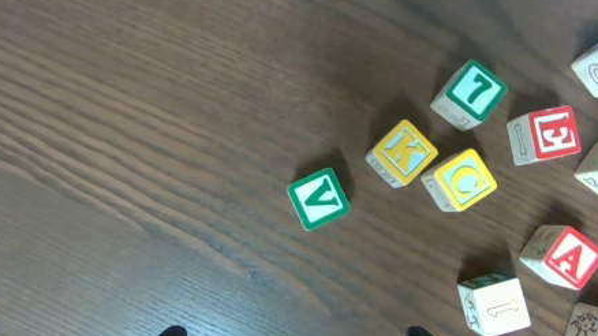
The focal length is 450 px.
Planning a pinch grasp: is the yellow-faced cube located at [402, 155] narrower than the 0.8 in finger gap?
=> no
